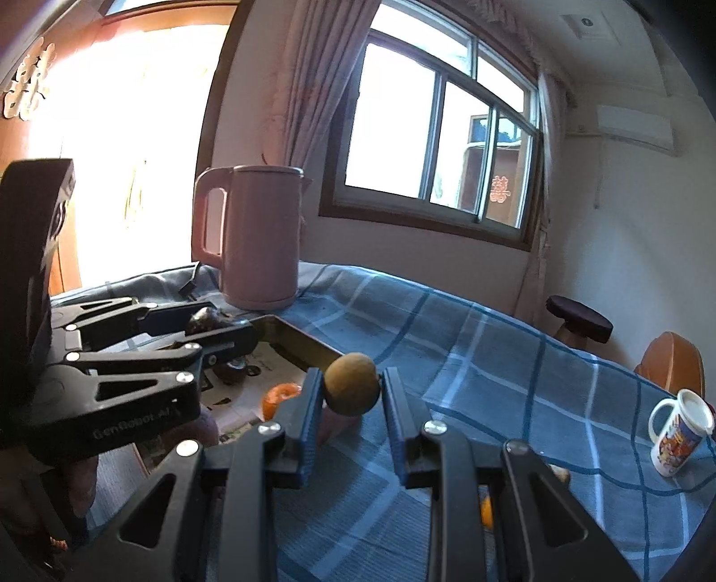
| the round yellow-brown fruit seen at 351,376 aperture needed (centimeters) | 2.2 |
